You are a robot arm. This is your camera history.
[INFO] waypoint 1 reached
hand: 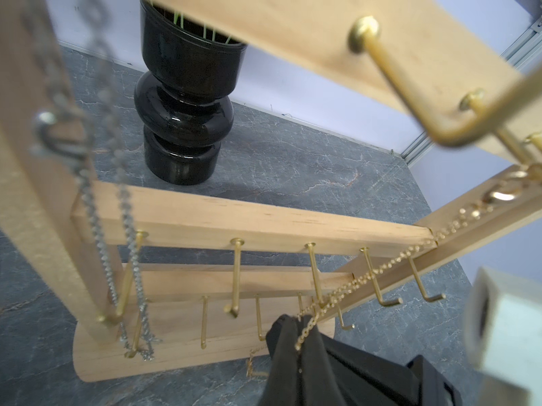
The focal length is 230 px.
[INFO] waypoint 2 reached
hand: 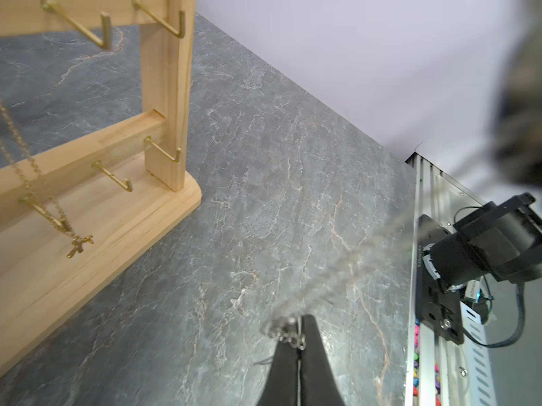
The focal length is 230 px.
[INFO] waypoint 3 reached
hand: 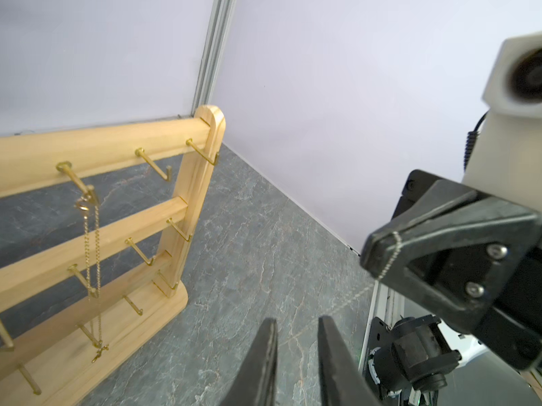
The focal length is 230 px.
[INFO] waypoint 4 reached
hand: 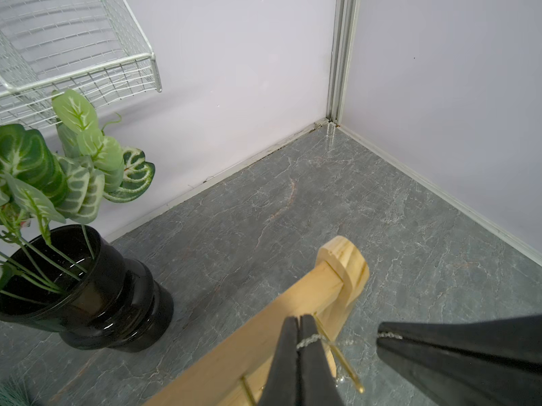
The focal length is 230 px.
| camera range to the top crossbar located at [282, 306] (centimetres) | 11 |
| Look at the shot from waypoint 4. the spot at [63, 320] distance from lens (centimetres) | 24 |
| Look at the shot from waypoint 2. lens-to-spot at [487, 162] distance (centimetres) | 50 |
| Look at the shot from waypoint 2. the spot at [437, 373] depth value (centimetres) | 25 |
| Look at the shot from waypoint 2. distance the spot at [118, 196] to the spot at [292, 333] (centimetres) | 23 |
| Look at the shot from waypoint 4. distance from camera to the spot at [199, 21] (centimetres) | 39 |
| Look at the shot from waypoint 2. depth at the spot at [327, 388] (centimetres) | 6 |
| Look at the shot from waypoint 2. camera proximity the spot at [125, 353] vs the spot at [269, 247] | spot at [125, 353] |
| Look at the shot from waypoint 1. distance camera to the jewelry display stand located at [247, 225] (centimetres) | 11 |
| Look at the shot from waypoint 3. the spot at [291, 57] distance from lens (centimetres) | 60 |
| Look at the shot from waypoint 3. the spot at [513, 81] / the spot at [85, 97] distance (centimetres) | 69 |
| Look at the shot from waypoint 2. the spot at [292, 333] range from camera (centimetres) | 8 |
